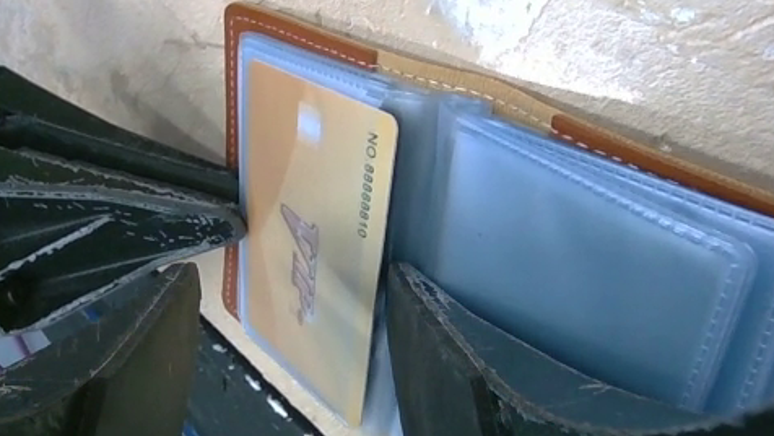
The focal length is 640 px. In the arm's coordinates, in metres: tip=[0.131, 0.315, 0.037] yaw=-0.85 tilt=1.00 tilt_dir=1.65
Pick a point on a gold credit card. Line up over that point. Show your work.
Gold credit card: at (319, 147)
Going straight down, the gripper lands at: (331, 262)
Offset right in the picture ≈ -0.003 m
Offset up in the picture ≈ 0.029 m
Picture right, in the arm's axes = (cos(yaw), sin(yaw)) = (cos(-0.85), sin(-0.85)) = (0.660, -0.751)
Picture up, in the arm's axes = (-sin(yaw), cos(yaw)) = (0.751, 0.660)
Move = offset right × picture right + offset up × picture up = -0.003 × (0.660, -0.751) + 0.029 × (0.751, 0.660) = (0.020, 0.021) m
Target = tip + move = (0.131, 0.315) + (0.020, 0.021) = (0.151, 0.336) m
Distance to move = √(0.020² + 0.021²) = 0.029 m
Lined up before the move (within 0.02 m)? 0.029 ≥ 0.02, so no
